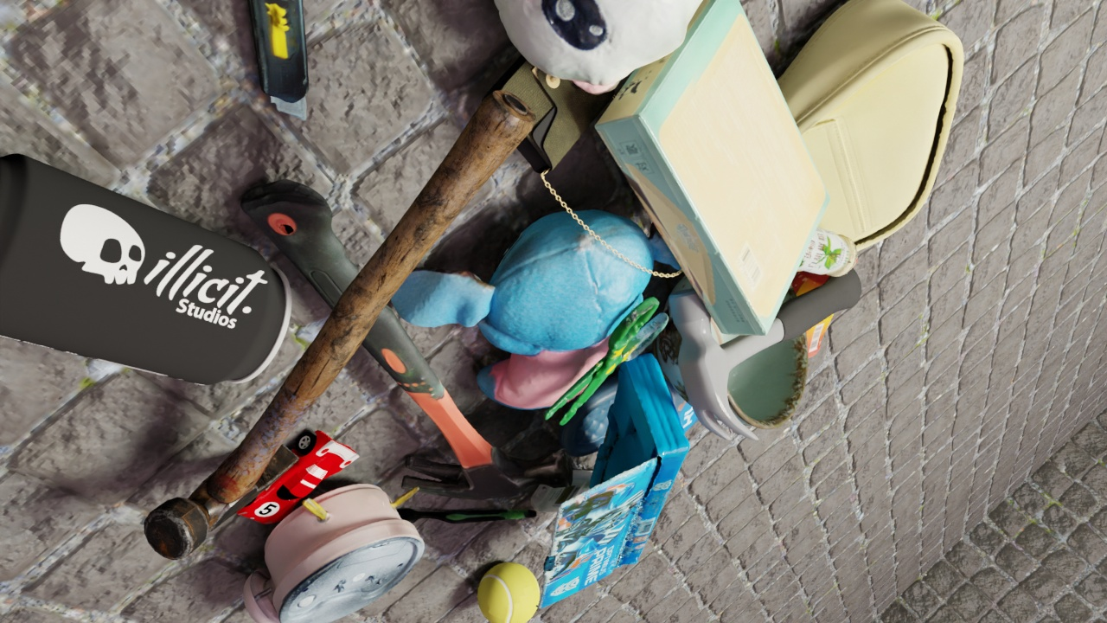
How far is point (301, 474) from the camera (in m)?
0.572
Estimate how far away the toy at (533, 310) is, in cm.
59.3
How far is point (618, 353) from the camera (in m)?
0.579
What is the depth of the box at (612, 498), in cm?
68.1
